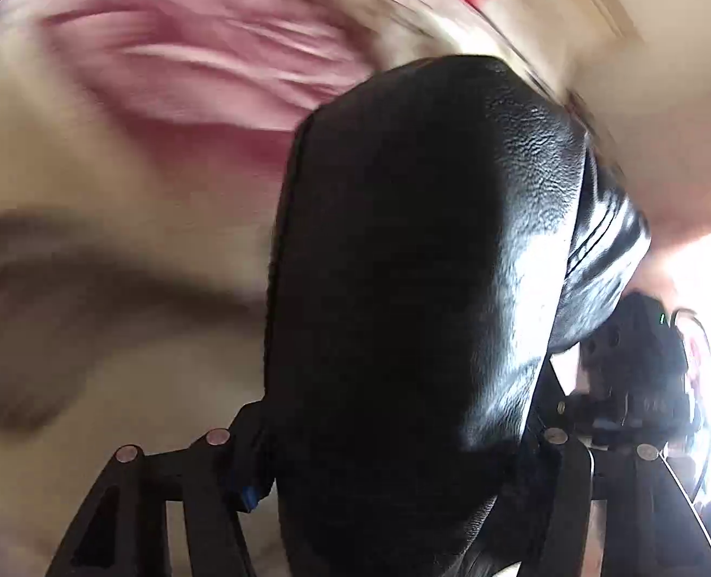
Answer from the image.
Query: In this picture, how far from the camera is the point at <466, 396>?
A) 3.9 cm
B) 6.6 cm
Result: B) 6.6 cm
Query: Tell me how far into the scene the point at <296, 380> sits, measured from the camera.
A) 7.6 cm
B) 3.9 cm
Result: A) 7.6 cm
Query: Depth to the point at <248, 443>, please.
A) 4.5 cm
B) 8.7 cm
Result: B) 8.7 cm
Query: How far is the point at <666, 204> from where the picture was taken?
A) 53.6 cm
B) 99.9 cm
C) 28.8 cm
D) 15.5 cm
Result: B) 99.9 cm
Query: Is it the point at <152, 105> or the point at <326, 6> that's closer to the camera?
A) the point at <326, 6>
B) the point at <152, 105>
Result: B) the point at <152, 105>
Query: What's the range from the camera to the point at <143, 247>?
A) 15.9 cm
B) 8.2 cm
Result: A) 15.9 cm
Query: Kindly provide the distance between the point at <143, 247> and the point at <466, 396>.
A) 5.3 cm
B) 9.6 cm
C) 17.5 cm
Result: C) 17.5 cm
